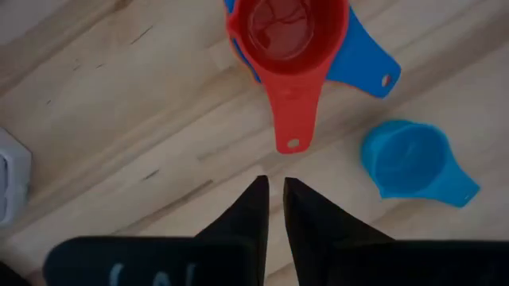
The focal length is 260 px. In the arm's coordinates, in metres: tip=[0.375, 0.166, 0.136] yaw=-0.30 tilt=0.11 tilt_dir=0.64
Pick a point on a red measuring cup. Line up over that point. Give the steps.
Red measuring cup: at (290, 32)
Going straight down, the gripper lands at: (257, 125)
Gap right in the picture ~ 0.025 m
Gap up in the picture ~ 0.082 m
Picture right, in the arm's axes = (cos(yaw), sin(yaw)) = (cos(-0.30), sin(-0.30)) = (0.955, -0.296)
Picture up, in the arm's axes = (-sin(yaw), cos(yaw)) = (0.296, 0.955)
Move = gap right * picture right + gap up * picture up = 0.025 * (0.955, -0.296) + 0.082 * (0.296, 0.955) = (0.048, 0.071) m
Goal = tip + move = (0.375, 0.166) + (0.048, 0.071) = (0.423, 0.237) m
Distance to move = sqrt(0.048**2 + 0.071**2) = 0.086 m
Lined up already (within 0.02 m)? 0.086 >= 0.02, so no
